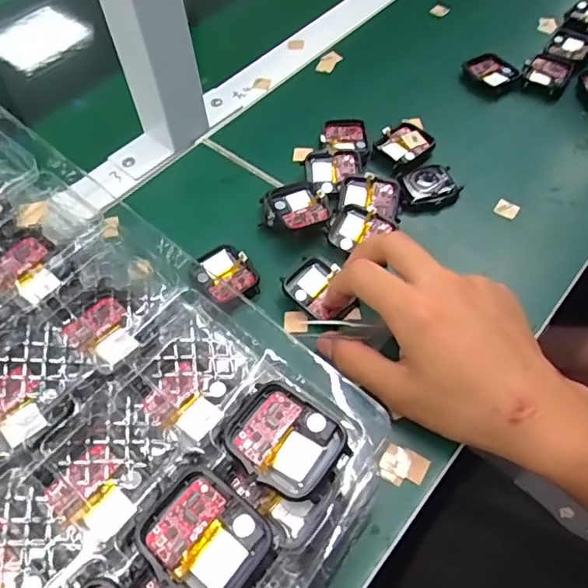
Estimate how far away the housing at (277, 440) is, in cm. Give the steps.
Edges: (238, 409), (326, 475)
Actual size ≈ 4.5 cm
Size in the image = sqrt((326 - 238)^2 + (475 - 409)^2) = 110 px
Focal length ≈ 530 px
Depth = focal length * actual size / size in the image = 530 * 4.5 / 110 = 21.7 cm
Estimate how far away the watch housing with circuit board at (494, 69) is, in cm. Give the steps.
Edges: (470, 59), (509, 84)
Actual size ≈ 4.1 cm
Size in the image = sqrt((509 - 470)^2 + (84 - 59)^2) = 46 px
Depth = focal length * actual size / size in the image = 530 * 4.1 / 46 = 47.2 cm
